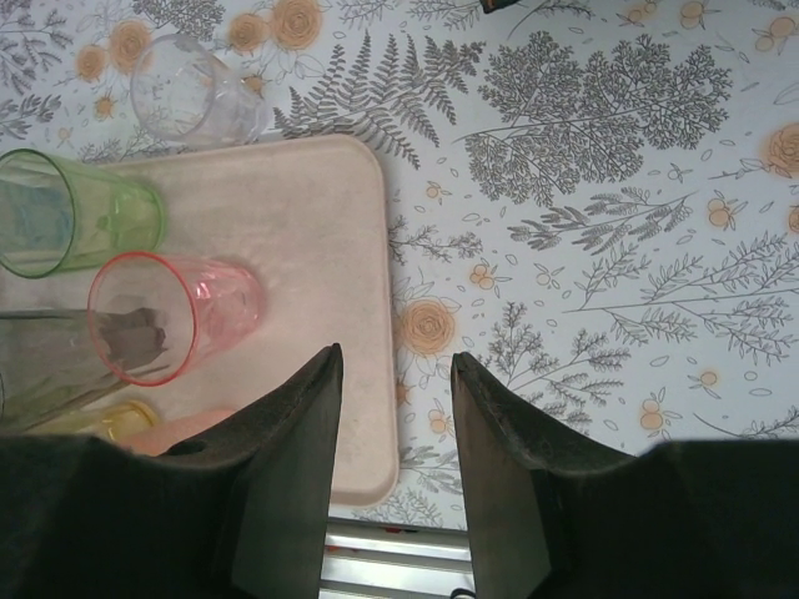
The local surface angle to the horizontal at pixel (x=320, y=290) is 1°.
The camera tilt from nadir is 17°.
